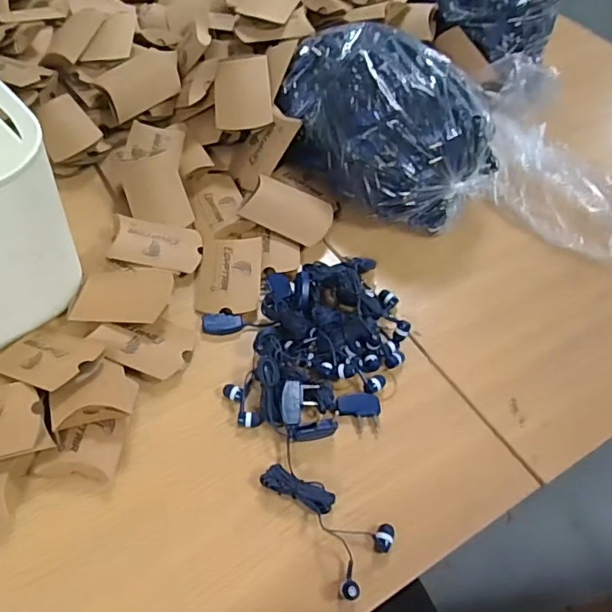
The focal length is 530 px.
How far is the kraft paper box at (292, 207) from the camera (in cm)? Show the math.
Edge pixels: (251, 194), (328, 230)
Actual span ≈ 8.5 cm
Span in pixels = √((328 − 251)² + (230 − 194)²) = 85 px
Distance = focal length × actual span ÷ span in pixels = 530 × 8.5 ÷ 85 = 53.0 cm
